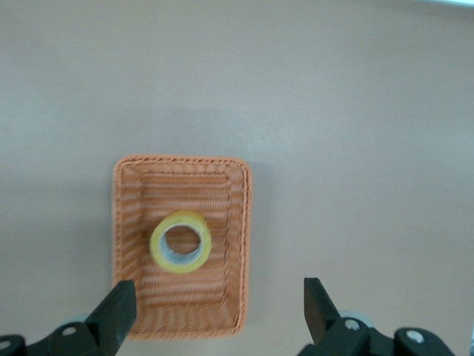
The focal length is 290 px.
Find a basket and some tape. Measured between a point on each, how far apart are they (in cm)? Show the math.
Basket: at (200, 303), depth ≈ 59.3 cm
Tape: at (175, 262), depth ≈ 54.1 cm
Gap in the image plane ≈ 10.8 cm
Depth gap = 59.3 - 54.1 = 5.2 cm
Total distance = √(gap in the image plane² + depth gap²) = √(10.8² + 5.2²) = 12.0 cm
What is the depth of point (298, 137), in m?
0.583
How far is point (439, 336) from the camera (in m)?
0.652
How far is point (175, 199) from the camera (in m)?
0.568
